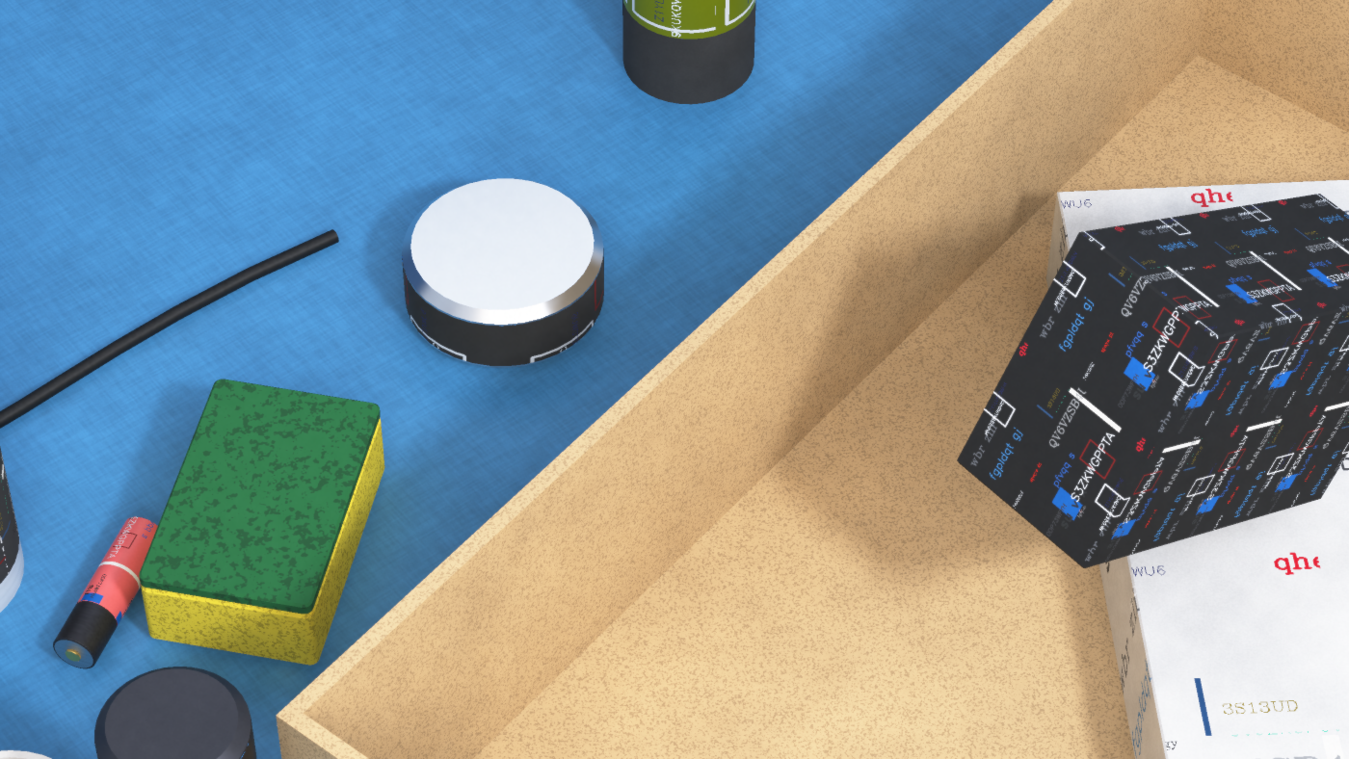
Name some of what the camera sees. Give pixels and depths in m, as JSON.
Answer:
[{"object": "sponge", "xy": [263, 521], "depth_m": 1.364}, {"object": "can", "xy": [503, 273], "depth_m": 1.459}]

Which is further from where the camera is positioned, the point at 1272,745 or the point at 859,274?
the point at 859,274

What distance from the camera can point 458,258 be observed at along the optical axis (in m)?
1.464

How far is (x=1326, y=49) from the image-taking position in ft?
5.055

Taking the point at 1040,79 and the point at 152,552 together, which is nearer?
the point at 152,552

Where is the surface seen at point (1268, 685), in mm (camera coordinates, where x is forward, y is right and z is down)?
(1291, 219, 113)

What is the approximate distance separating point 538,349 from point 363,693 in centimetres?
26.4

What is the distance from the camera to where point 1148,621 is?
131.1 centimetres

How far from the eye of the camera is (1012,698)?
1.354 meters

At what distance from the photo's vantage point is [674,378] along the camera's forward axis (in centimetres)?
131.3

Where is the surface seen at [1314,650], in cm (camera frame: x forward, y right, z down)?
(130.2, 23.8, 10.1)

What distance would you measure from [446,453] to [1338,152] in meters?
0.427

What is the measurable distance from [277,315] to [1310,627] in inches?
18.19

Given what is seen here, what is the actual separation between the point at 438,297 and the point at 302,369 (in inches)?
2.70

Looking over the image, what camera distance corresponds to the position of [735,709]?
135.0 centimetres

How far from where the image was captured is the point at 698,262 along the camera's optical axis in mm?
1512

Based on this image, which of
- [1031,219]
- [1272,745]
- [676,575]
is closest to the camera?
[1272,745]

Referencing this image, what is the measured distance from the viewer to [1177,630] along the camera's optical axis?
1.308m
